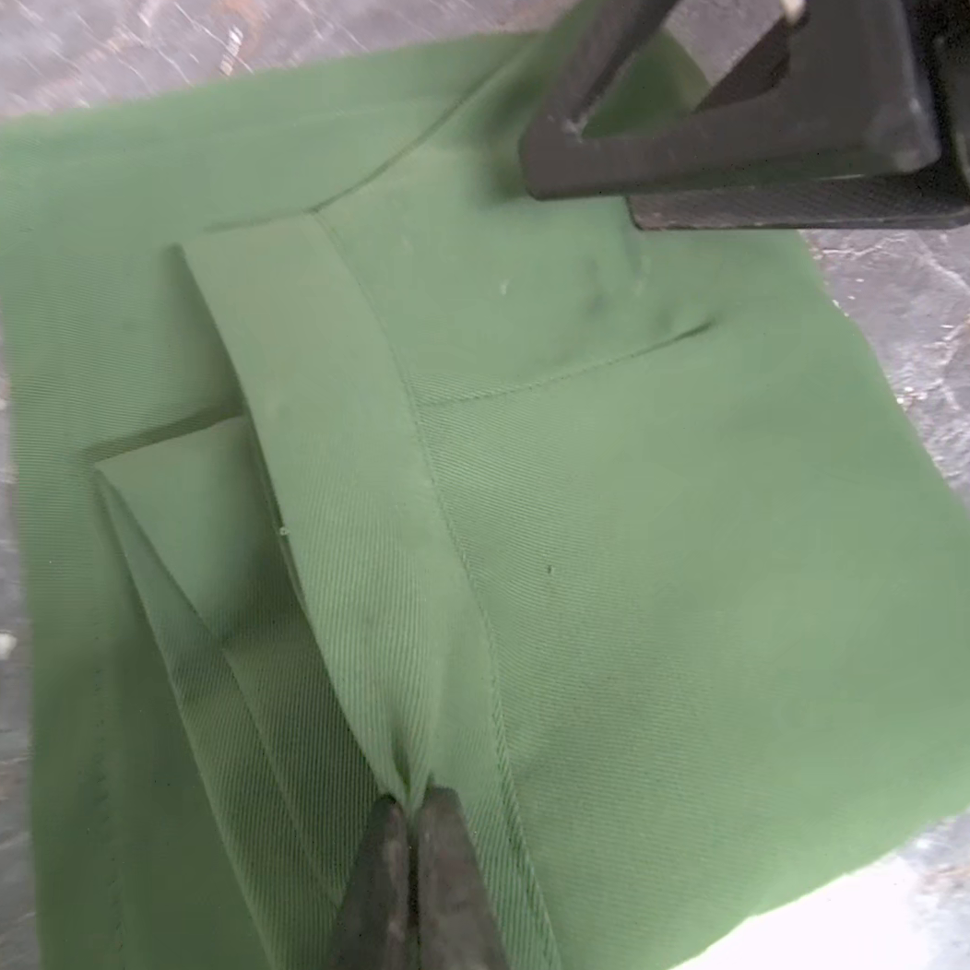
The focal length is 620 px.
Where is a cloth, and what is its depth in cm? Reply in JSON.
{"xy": [488, 503], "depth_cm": 14.7}
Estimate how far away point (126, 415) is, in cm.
17.2
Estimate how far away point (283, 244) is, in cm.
18.1
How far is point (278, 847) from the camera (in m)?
0.128
